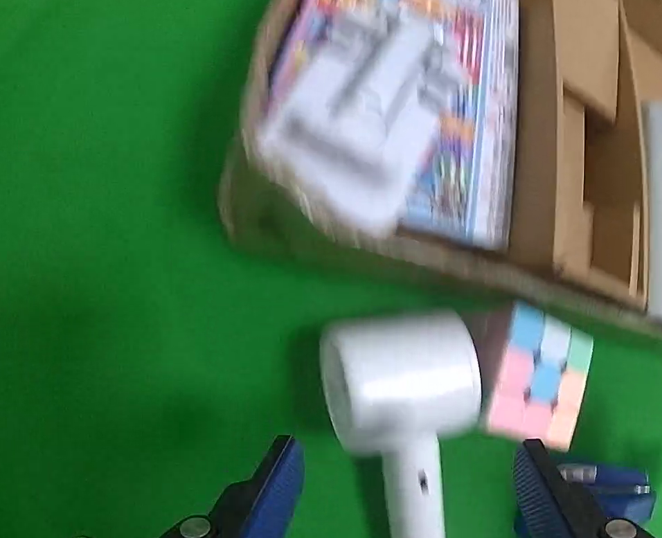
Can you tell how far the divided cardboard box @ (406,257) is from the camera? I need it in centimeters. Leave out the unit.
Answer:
13.4
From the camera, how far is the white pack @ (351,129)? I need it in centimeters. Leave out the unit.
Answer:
15.4
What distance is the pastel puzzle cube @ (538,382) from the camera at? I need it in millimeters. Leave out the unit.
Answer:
157
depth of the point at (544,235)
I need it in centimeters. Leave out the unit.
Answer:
16.0
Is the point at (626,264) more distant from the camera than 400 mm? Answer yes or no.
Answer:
No.
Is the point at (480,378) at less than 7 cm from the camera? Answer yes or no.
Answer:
No.
